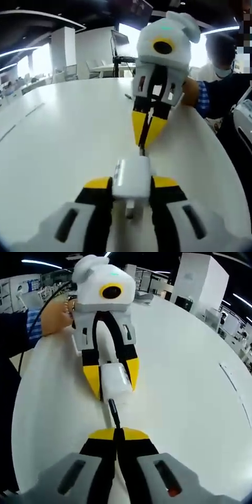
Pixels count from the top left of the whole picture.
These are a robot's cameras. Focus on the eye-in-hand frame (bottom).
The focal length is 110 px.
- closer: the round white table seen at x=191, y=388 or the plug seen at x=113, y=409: plug
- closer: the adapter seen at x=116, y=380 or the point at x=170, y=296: adapter seen at x=116, y=380
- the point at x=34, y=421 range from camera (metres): 0.107
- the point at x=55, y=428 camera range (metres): 0.111
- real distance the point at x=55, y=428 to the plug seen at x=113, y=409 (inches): 3.2
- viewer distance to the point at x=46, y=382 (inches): 5.9
